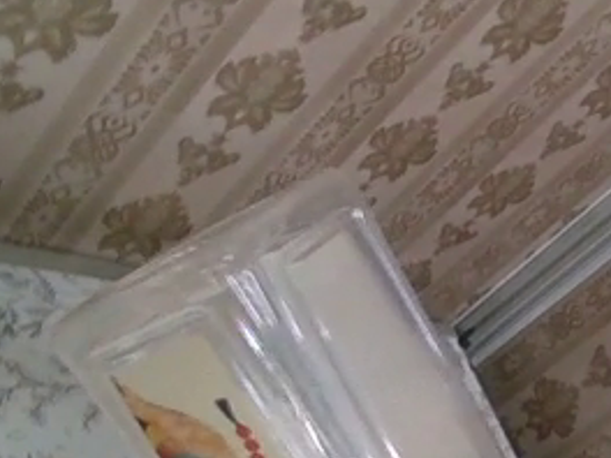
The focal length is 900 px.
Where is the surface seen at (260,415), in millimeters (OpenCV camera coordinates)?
(-8, 33, 161)

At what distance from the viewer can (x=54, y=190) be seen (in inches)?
24.21

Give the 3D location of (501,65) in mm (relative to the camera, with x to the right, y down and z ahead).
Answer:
(143, -119, 663)

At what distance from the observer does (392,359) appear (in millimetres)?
172

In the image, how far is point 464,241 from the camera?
83.8 centimetres

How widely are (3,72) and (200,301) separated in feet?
1.359

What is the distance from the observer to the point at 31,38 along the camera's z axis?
0.524 m

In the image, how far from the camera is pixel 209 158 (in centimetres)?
63.9

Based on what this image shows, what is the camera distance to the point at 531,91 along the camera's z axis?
0.699 meters

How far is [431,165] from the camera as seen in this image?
0.730 meters

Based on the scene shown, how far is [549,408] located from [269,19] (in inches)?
20.67

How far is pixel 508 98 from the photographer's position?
69.5 centimetres

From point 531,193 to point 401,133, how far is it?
187mm

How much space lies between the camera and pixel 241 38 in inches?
22.41

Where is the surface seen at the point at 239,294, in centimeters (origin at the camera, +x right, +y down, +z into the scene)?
(-1.1, 1.2, 15.8)
